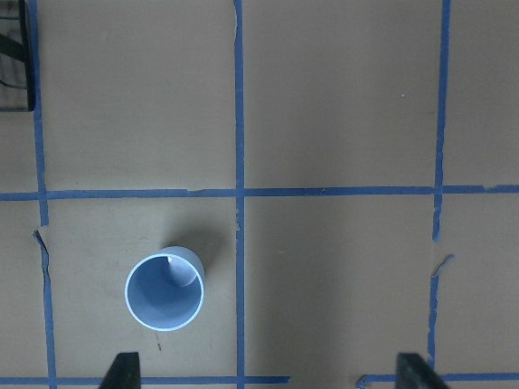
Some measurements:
How far to the side of the end effector does the cup near (164,285) lie? In cm, please.
left by 9.6 cm
how far do the fingers have to go forward to get to the cup near (164,285)
In cm, please.
34.9 cm
